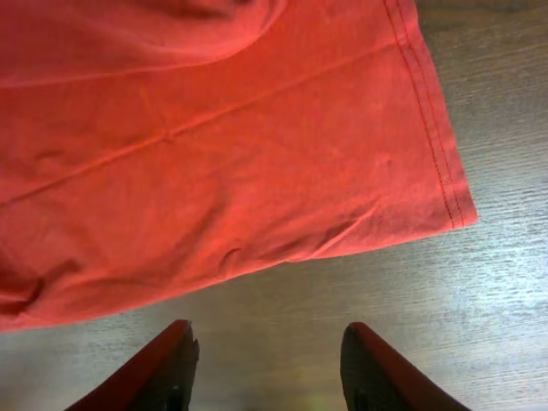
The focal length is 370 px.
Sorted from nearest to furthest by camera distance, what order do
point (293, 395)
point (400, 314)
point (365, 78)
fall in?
point (365, 78) → point (400, 314) → point (293, 395)

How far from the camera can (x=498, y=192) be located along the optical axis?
0.24m

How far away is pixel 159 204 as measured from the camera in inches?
10.48

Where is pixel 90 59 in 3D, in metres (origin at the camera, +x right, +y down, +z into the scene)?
(-0.119, -0.095, 0.237)

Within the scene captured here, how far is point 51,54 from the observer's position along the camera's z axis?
23.8 cm

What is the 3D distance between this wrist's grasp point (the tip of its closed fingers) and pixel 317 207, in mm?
165

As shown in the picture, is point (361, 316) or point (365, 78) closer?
point (365, 78)

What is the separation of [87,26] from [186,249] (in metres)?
0.16

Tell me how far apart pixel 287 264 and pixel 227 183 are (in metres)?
0.07

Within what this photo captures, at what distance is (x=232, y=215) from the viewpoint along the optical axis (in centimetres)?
26.3

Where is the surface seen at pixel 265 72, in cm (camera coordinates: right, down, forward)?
(-0.5, -8.2, 22.9)

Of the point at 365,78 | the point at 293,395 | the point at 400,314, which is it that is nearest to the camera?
the point at 365,78

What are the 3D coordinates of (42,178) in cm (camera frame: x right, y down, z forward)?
(-17.1, -2.0, 26.9)

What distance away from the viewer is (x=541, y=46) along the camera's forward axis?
20.9 centimetres

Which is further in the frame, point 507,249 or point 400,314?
point 400,314

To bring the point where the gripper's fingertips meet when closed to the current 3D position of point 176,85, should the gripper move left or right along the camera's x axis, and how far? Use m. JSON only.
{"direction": "left", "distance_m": 0.061}

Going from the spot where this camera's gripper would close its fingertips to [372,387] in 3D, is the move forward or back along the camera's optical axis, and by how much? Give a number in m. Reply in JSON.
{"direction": "back", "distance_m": 0.023}

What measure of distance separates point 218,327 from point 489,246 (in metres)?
0.21

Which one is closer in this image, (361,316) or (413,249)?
(413,249)

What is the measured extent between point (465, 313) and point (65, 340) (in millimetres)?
330

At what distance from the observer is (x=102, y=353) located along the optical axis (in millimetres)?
322

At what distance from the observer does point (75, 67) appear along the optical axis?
240 millimetres

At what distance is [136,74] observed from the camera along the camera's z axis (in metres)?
0.24

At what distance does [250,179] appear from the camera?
253mm

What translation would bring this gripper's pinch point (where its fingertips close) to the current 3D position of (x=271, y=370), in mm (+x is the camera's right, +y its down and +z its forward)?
(0, 103, 213)

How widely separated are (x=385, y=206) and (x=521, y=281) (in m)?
0.11

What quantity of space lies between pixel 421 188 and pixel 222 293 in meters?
0.16
